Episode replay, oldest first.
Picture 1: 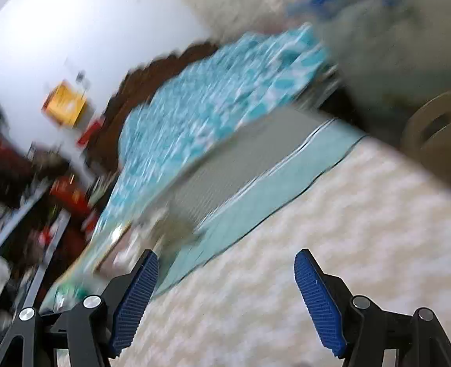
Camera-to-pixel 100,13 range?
1.7 metres

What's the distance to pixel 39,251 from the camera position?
1.3 metres

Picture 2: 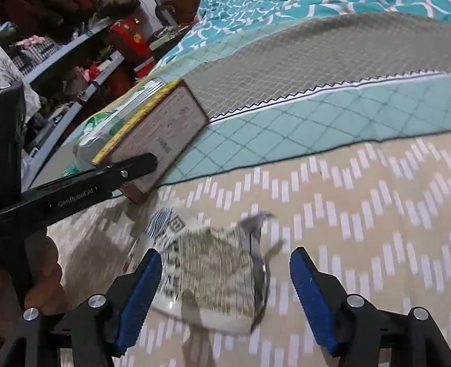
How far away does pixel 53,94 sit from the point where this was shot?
1.2 metres

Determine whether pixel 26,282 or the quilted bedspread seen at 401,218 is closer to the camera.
the quilted bedspread seen at 401,218

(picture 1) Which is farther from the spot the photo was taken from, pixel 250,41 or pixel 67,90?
pixel 67,90

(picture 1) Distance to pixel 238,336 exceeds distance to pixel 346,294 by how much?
0.1 metres

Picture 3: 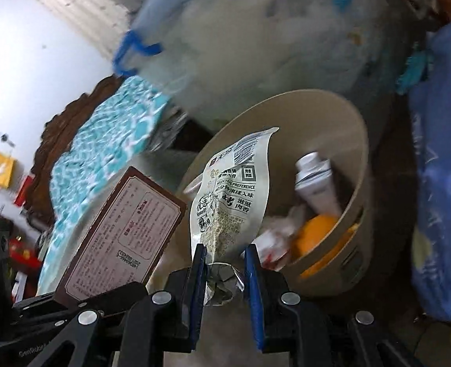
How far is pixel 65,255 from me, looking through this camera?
0.5 metres

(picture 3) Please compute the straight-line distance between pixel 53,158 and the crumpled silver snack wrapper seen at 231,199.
2.4 metres

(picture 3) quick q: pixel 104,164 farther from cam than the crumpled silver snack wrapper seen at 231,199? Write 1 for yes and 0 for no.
1

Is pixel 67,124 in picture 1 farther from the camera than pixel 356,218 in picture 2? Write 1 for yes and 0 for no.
1

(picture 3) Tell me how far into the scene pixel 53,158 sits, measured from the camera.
1.9 metres

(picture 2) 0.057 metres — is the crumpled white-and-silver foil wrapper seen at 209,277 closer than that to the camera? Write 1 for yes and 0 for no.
0

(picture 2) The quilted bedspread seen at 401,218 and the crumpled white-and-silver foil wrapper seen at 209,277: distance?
0.1 metres

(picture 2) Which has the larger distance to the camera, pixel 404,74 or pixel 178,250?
pixel 404,74

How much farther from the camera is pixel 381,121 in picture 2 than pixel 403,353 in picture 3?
0.1 metres

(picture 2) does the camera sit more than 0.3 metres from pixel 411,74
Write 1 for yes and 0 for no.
0

